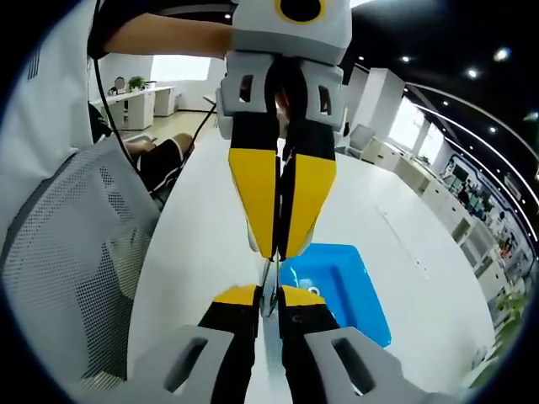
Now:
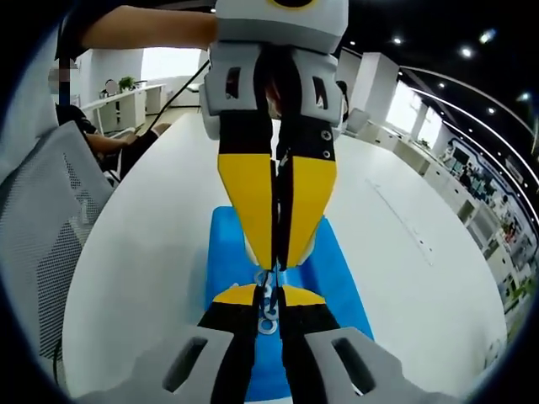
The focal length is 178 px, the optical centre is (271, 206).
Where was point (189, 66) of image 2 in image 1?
[199, 71]
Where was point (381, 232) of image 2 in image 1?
[387, 253]
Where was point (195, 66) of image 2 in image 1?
[205, 72]
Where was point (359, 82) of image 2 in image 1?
[365, 97]
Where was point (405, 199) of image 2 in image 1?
[406, 222]
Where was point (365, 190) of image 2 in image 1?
[374, 216]
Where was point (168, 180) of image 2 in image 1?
[216, 203]
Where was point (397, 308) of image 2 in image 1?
[397, 309]
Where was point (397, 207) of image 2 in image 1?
[398, 230]
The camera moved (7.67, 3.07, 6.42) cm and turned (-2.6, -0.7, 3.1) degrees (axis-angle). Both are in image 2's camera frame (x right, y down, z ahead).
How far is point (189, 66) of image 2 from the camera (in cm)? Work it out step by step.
In image 1: (199, 71)
Lens distortion: too large to triangulate
Depth by eye ≈ 289.4 cm
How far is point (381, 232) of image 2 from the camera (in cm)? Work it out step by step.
In image 1: (387, 253)
Lens distortion: too large to triangulate
Depth by eye ≈ 27.8 cm
